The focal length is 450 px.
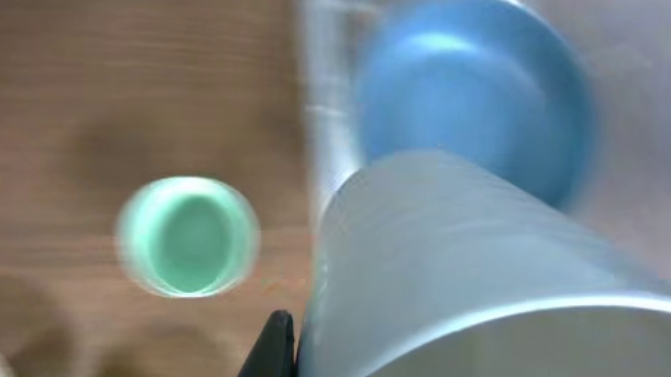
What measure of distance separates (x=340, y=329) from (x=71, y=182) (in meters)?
0.357

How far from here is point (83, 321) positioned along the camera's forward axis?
1.131 feet

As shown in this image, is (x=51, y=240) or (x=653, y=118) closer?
(x=51, y=240)

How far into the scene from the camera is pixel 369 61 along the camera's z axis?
35.6cm

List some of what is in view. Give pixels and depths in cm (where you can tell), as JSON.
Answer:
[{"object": "cup", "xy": [485, 283]}, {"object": "blue bowl", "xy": [471, 98], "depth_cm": 40.1}]

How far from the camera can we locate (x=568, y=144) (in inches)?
14.67

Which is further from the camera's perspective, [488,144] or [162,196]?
[488,144]

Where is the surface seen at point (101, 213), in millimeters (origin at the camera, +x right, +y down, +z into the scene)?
(-192, 20, 356)

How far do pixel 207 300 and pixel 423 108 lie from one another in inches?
9.66

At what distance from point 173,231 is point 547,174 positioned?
309mm

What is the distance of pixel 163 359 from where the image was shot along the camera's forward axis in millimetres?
355

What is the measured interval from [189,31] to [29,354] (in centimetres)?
29.5

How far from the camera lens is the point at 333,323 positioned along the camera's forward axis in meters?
0.075

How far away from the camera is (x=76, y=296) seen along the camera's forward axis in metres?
0.345

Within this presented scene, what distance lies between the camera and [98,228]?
0.354m

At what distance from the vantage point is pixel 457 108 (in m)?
0.400

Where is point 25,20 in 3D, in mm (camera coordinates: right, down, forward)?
(-265, -144, 359)

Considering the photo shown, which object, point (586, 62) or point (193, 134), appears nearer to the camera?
point (193, 134)
